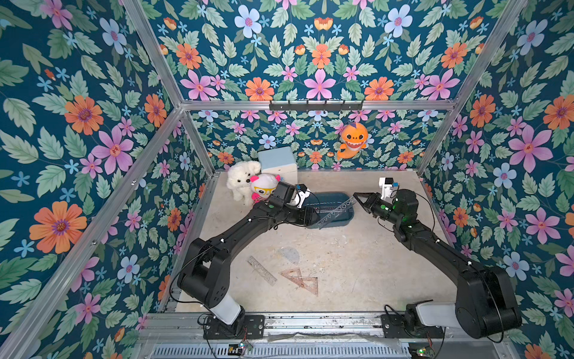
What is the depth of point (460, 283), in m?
0.451
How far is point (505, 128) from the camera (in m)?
0.741
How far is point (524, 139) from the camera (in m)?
0.682
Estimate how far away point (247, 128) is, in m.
1.063
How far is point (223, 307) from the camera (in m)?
0.565
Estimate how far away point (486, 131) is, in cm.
82.2
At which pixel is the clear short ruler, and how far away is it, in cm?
(270, 278), 86.0 cm
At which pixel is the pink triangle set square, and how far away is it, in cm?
(294, 274), 87.1 cm
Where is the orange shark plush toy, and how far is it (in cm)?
(355, 135), 98.5 cm
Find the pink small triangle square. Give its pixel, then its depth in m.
(311, 283), 0.848 m
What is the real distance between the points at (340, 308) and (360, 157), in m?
0.757
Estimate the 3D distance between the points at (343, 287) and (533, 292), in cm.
57.5
